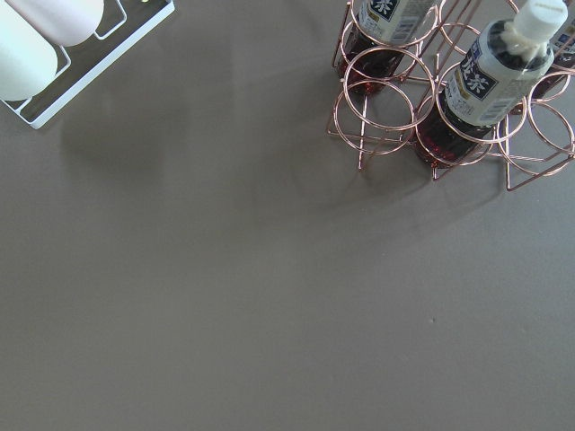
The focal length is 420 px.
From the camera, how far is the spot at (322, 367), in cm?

43.1 centimetres

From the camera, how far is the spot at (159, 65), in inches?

19.8 inches

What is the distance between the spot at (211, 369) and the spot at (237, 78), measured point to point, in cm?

33.3 centimetres

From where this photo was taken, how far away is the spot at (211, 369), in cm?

42.4 centimetres

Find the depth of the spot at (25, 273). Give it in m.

0.436 metres

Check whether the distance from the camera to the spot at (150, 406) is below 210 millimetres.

no

